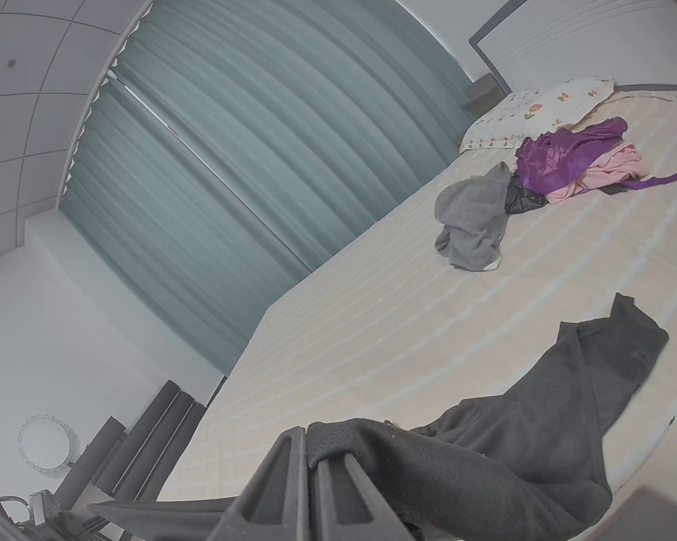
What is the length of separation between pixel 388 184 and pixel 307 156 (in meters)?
0.551

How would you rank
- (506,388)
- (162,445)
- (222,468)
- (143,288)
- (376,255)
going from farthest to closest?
(143,288) → (162,445) → (376,255) → (222,468) → (506,388)

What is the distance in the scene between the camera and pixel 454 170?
3.471 feet

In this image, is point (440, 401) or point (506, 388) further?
point (440, 401)

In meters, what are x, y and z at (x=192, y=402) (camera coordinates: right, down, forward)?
(-1.423, 1.278, 1.886)

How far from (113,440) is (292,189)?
2.376m

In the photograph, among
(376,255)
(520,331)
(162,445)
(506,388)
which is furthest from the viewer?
(162,445)

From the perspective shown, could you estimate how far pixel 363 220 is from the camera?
5.449ft

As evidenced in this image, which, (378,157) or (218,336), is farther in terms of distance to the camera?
(218,336)

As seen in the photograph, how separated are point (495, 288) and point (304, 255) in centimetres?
149.0

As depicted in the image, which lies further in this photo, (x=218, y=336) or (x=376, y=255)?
(x=218, y=336)

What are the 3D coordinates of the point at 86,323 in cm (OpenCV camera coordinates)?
(-252.5, 45.4, 161.4)

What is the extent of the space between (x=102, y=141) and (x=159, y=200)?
2.913 ft

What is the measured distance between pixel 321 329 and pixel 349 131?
4.225 feet

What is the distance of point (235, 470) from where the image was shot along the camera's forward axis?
400mm

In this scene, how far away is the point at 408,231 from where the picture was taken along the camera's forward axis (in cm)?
88.7

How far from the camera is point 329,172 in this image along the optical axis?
1.556 meters

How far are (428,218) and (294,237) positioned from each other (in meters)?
1.090

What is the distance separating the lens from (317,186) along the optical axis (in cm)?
159.0

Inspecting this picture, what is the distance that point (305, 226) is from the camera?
1.692 metres

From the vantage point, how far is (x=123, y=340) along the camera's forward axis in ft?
5.534

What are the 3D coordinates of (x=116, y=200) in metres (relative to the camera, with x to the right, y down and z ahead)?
(-1.966, -0.724, 1.638)

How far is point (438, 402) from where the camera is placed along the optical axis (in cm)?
28.8
